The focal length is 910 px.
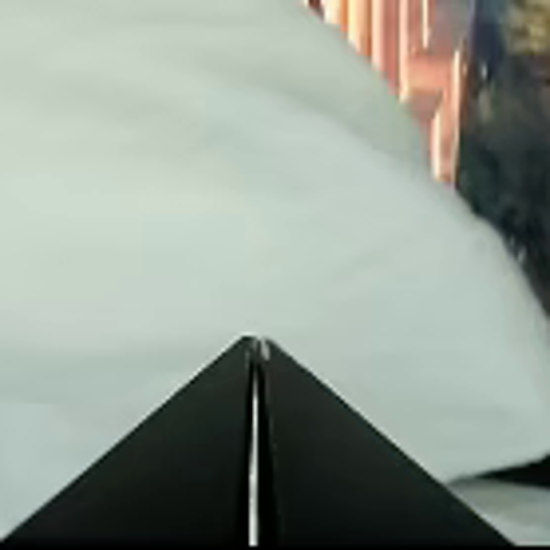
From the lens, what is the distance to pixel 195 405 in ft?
0.446

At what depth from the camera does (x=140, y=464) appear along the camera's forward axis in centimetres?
11.5

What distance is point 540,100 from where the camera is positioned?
391 mm

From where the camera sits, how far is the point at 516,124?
393 mm

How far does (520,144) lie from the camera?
1.290 ft

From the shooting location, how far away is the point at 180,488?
110 mm

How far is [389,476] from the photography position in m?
0.117

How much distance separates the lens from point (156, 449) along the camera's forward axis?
120mm
